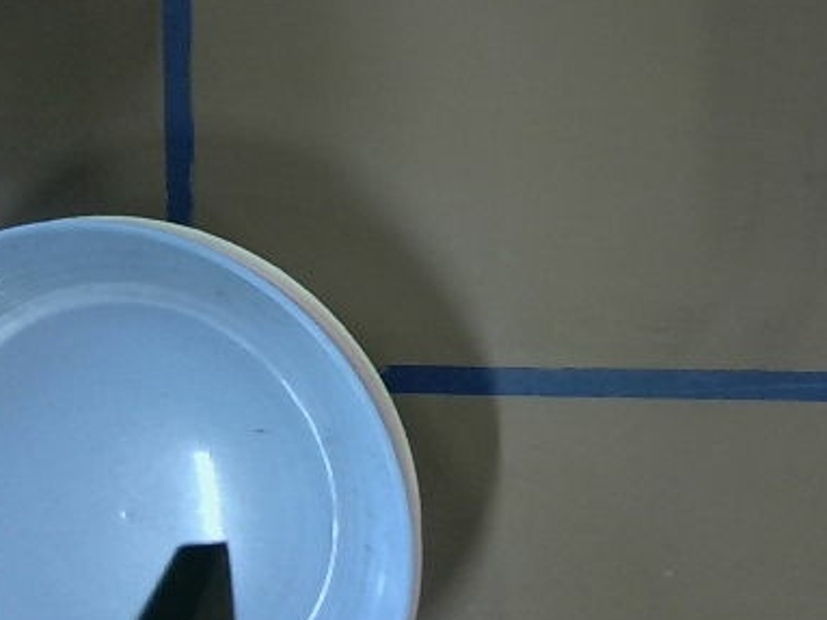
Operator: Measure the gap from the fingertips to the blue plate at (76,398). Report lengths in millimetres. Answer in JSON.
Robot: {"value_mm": 229}
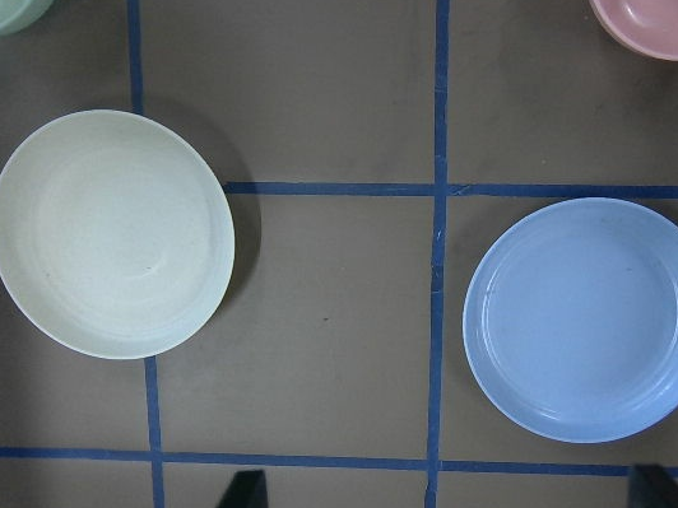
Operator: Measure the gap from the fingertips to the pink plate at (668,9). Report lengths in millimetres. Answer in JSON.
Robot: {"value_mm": 421}
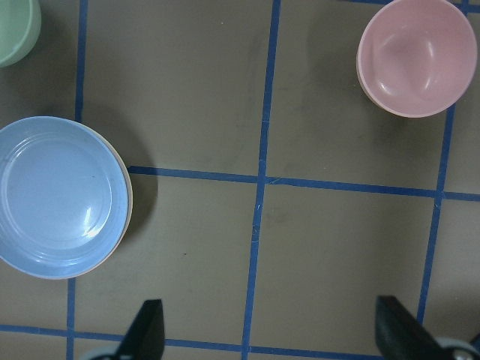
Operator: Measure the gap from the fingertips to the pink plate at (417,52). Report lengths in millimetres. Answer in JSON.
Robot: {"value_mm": 406}
